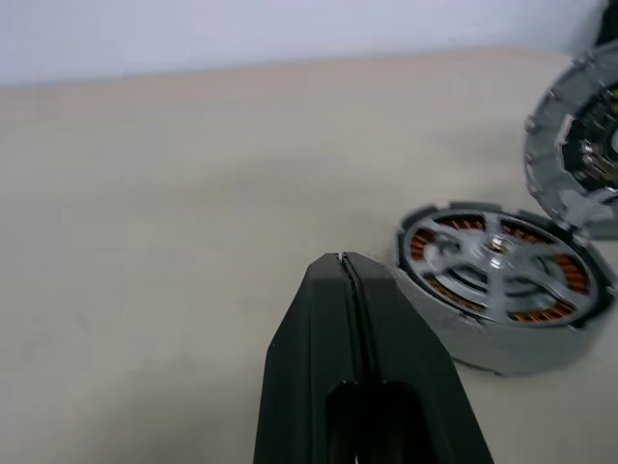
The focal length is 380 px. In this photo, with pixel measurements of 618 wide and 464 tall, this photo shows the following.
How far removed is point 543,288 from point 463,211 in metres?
0.053

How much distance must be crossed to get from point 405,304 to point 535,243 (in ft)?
0.451

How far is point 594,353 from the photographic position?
0.153 meters

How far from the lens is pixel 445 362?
0.206 feet

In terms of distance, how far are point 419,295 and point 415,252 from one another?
0.024 metres

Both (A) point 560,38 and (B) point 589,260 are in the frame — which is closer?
(B) point 589,260

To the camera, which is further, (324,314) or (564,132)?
(564,132)

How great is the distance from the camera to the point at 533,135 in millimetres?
175

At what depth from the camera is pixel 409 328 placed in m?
0.066

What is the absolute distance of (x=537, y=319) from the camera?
14.3 cm

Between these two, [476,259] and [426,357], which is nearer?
[426,357]

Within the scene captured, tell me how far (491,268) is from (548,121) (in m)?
0.072

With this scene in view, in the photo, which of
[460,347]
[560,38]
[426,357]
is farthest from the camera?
[560,38]

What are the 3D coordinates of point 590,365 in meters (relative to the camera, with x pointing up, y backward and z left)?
(-0.051, -0.148, -0.112)

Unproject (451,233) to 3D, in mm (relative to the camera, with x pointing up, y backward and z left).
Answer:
(1, -181, -69)

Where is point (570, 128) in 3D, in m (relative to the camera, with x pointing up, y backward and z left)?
(0.047, -0.164, -0.115)

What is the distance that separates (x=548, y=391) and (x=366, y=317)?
0.114 m

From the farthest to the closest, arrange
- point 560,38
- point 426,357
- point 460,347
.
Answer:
1. point 560,38
2. point 460,347
3. point 426,357

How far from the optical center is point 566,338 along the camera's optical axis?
5.61 inches

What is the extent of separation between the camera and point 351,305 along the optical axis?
72 mm

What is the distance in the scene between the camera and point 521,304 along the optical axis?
0.148 m

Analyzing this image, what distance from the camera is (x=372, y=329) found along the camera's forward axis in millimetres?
66

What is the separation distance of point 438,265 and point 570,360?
6.2 centimetres
